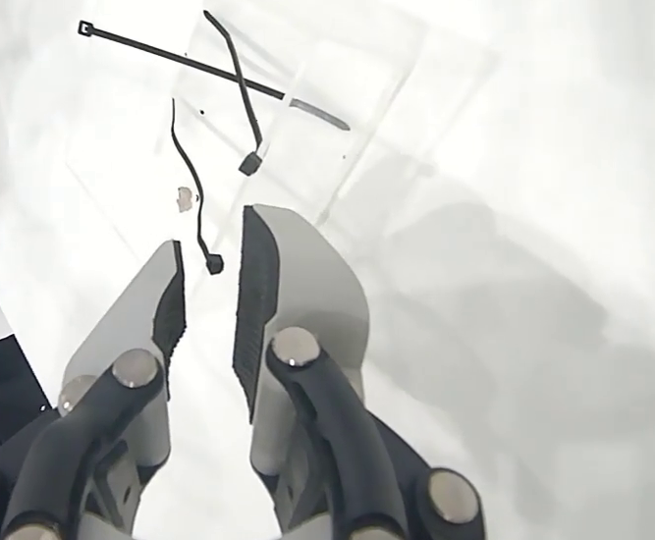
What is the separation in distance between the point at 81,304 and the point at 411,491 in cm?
26.7

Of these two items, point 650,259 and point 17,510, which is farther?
point 650,259

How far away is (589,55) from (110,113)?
0.206 m

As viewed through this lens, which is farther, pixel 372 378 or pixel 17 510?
pixel 372 378

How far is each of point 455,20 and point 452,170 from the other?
38 mm

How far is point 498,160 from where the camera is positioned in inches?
4.91

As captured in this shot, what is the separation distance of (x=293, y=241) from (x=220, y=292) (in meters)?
0.105

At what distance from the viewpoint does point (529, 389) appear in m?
0.134

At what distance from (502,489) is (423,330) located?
4.5 centimetres

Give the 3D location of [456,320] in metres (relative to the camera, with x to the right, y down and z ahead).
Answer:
(0.034, 0.014, 0.141)

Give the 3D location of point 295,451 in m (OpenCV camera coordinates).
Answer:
(-0.006, 0.030, 0.082)

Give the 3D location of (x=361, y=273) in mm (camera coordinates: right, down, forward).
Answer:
(10, 2, 156)

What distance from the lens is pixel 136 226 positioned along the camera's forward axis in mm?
229

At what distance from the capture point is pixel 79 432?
6.9cm

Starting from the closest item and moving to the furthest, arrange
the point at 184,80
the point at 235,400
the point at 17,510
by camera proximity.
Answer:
the point at 17,510 → the point at 184,80 → the point at 235,400

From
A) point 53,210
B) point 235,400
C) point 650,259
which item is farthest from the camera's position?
point 53,210

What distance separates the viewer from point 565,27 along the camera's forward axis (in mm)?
109

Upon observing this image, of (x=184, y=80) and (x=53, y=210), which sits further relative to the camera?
(x=53, y=210)

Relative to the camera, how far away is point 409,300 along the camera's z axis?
14.8 centimetres

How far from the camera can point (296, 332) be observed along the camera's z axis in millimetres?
86

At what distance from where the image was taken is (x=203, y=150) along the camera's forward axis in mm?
187

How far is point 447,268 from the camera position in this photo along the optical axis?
0.457 feet

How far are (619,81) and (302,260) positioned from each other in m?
0.077
